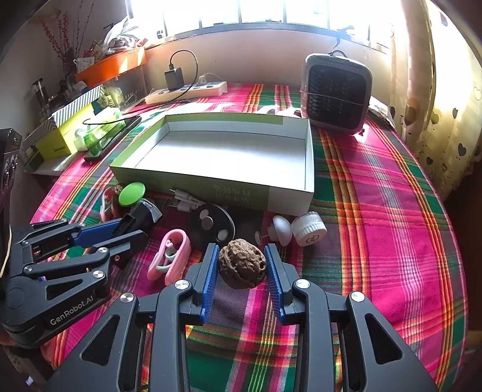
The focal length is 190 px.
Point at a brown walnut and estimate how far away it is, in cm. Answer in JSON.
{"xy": [242, 267], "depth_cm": 9.7}
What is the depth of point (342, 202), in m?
0.178
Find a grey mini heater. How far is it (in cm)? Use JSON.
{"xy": [337, 93], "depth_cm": 21.8}
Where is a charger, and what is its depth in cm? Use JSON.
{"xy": [174, 79], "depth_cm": 42.2}
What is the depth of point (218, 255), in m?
0.112
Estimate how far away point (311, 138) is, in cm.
19.4
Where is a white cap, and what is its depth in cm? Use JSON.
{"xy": [310, 228], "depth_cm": 13.3}
